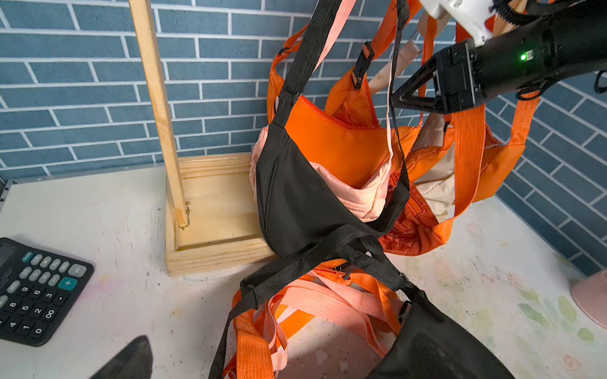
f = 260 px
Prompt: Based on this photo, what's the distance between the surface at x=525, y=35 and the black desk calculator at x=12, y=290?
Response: Approx. 67.9 cm

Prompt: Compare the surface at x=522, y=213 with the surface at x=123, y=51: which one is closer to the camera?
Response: The surface at x=123, y=51

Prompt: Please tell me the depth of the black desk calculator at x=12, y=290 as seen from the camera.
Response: Approx. 33.6 cm

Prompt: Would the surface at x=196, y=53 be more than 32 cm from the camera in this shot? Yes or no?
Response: Yes

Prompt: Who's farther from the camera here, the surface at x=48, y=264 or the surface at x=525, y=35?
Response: The surface at x=48, y=264

